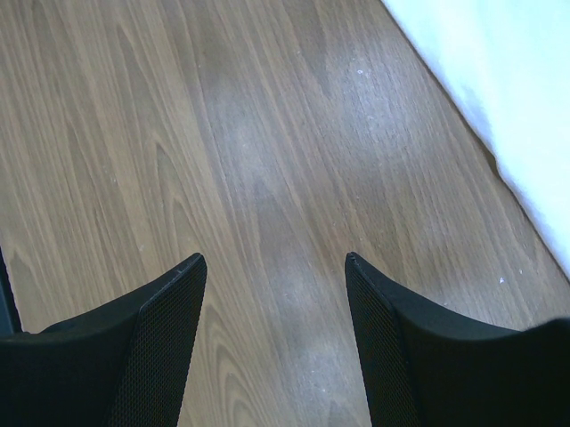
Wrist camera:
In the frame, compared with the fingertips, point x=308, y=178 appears higher.
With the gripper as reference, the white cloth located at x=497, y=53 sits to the right.
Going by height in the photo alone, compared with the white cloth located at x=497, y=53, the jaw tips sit lower.
